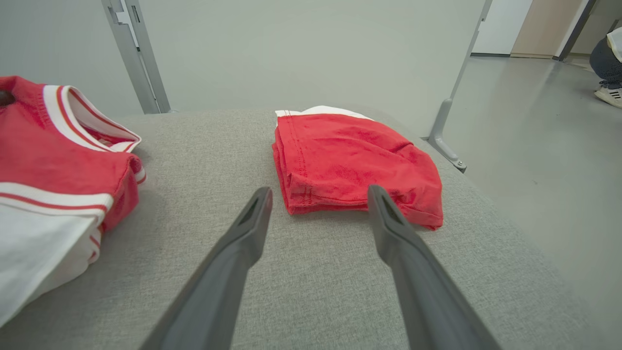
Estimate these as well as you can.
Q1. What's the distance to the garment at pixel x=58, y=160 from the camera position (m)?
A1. The camera is 0.176 metres from the garment at pixel x=58, y=160.

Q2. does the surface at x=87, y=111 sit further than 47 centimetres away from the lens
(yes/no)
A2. no

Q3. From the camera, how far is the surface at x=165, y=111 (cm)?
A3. 69.7 centimetres or so.

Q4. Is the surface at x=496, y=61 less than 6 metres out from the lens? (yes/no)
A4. yes

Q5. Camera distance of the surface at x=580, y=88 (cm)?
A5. About 227.3 centimetres.

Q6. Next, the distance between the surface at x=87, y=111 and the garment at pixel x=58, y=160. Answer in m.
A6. The distance is about 0.094 metres.

